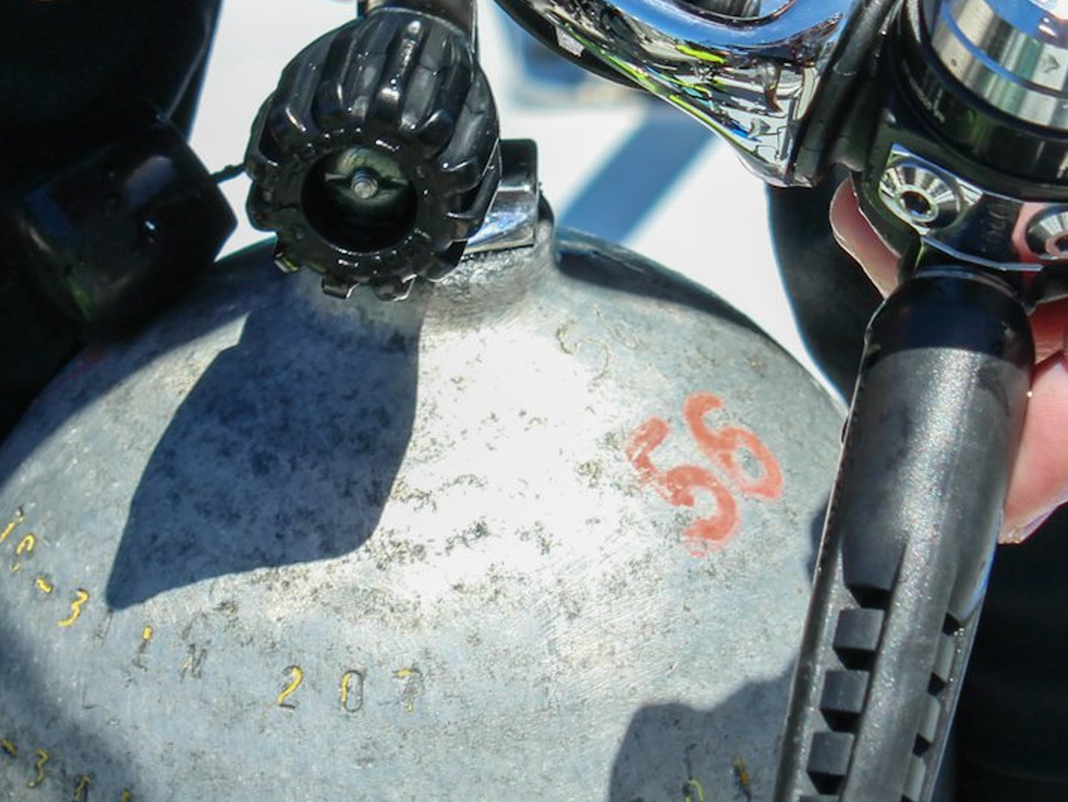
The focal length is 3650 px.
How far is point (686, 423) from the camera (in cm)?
63.5
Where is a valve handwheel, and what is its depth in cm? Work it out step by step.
Location: (376, 153)
Edge pixels: (322, 282), (433, 18)
Apparent span = √((433 - 322)² + (282 - 18)²) = 286 px
Actual span ≈ 4.8 cm
Distance = focal length × actual span / apparent span = 3650 × 4.8 / 286 = 61.3 cm
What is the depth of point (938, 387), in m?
0.563
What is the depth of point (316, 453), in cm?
62.3
